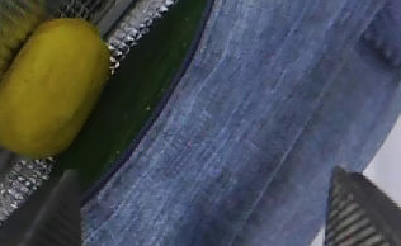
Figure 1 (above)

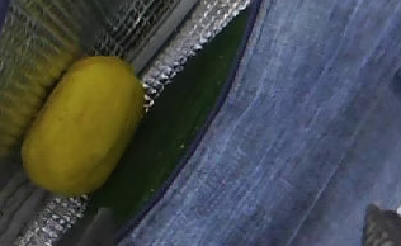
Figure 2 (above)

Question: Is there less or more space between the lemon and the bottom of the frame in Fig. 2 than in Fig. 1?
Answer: Less

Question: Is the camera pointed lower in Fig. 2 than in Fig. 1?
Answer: No

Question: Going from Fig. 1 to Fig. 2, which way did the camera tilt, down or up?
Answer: Up

